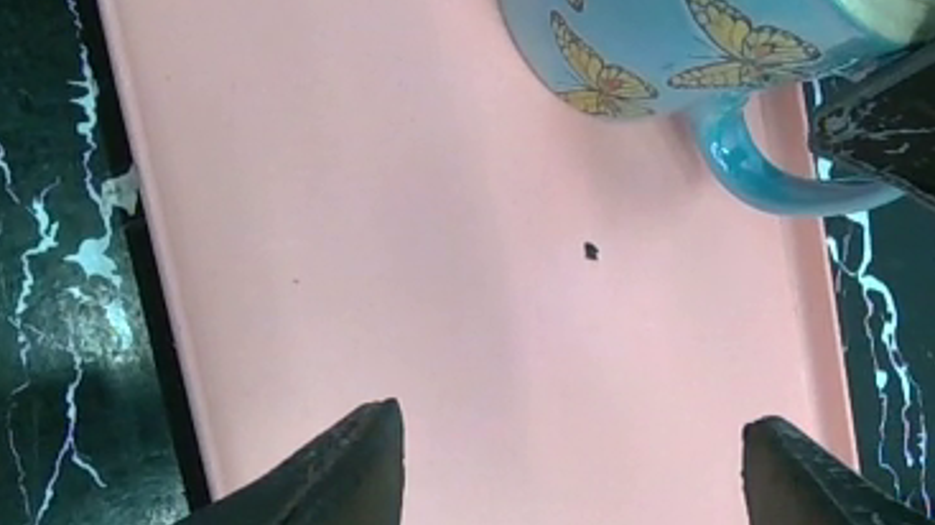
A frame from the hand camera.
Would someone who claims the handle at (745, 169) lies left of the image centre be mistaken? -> Yes.
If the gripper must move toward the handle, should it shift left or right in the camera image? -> Right.
